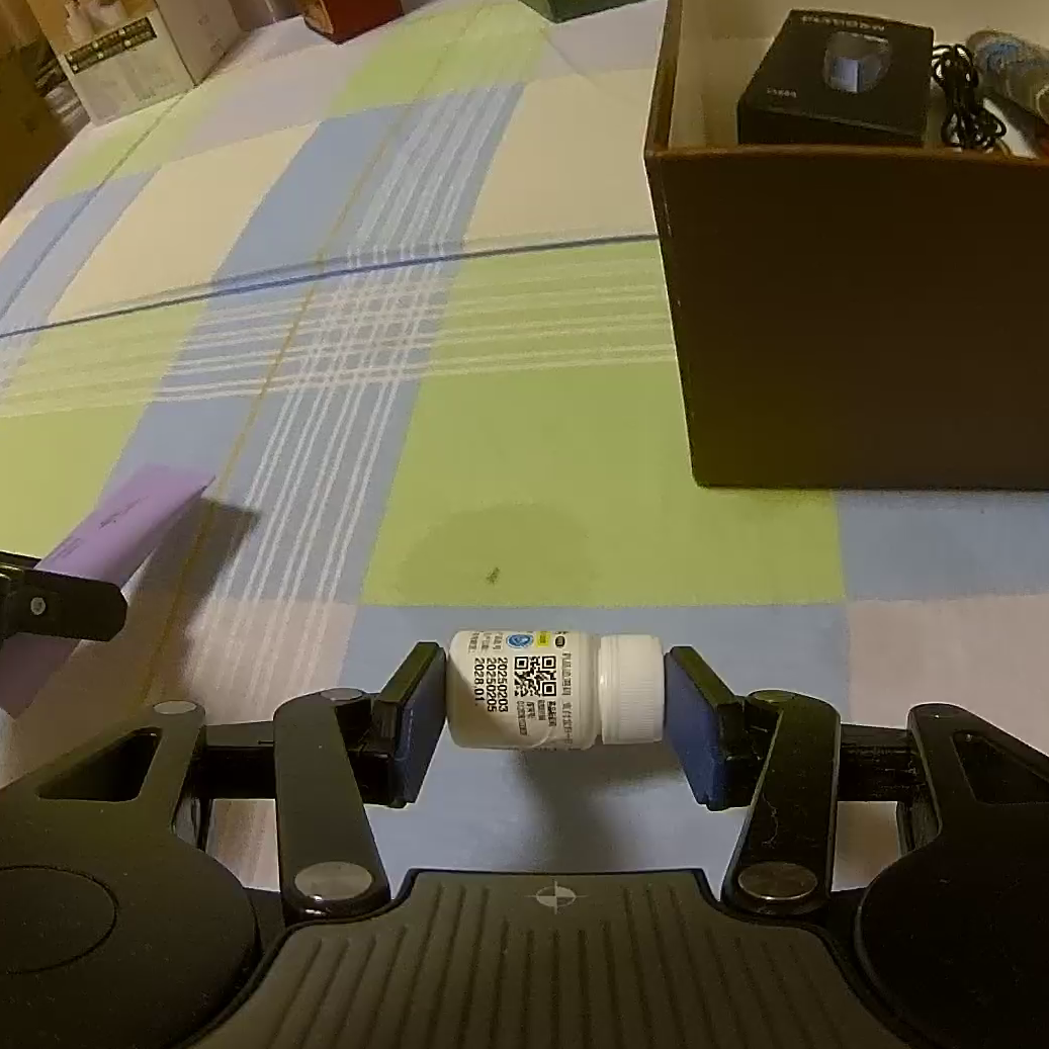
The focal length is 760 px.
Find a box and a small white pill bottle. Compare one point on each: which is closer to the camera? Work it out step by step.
Box: at (132, 7), depth ≈ 50.1 cm
Small white pill bottle: at (514, 688), depth ≈ 13.8 cm
Comparison: 13.8 < 50.1
Closer: small white pill bottle
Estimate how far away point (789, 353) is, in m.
0.178
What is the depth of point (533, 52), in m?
0.454
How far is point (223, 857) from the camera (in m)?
0.186
